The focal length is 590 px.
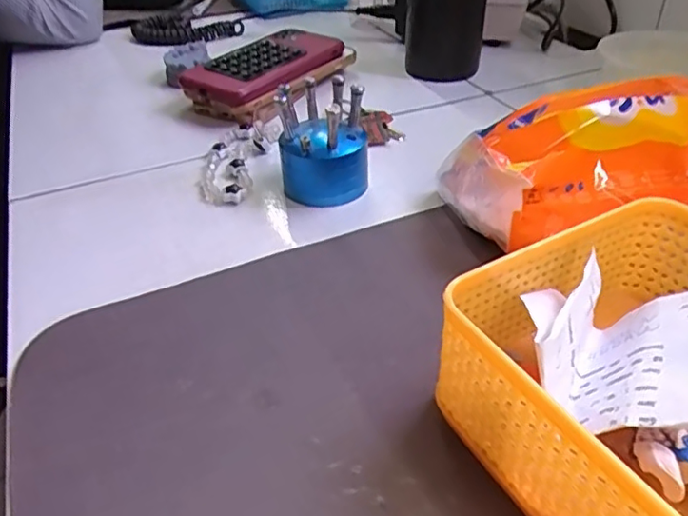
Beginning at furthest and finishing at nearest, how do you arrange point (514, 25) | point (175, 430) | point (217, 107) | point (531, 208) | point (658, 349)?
point (514, 25) > point (217, 107) > point (531, 208) > point (175, 430) > point (658, 349)

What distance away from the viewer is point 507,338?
0.880ft

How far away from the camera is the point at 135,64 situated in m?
0.665

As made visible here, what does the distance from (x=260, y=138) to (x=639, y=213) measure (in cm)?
27.3

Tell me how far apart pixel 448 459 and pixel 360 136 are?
22.2 centimetres

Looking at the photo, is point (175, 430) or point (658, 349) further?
point (175, 430)

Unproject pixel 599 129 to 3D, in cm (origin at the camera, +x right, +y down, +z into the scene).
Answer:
(13.9, -7.1, 32.3)

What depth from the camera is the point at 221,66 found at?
1.658ft

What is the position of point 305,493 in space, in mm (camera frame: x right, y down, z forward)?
(-15, 91, 228)

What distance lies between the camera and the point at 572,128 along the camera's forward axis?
32.1 centimetres

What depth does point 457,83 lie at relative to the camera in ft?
1.804

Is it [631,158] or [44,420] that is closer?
[44,420]

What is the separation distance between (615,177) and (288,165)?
0.200 metres

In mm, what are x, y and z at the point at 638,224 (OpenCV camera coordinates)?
(135, -15, 271)

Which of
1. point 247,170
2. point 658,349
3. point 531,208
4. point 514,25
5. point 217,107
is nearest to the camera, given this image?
point 658,349

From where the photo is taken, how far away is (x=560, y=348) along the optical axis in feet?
0.715

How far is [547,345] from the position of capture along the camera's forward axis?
20.7 centimetres

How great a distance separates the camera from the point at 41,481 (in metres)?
0.239

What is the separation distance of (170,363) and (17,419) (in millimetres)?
69

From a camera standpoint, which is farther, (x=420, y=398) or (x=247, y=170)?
(x=247, y=170)

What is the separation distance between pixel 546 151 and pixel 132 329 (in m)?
0.238

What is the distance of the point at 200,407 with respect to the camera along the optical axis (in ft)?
0.863

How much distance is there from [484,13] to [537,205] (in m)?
0.295
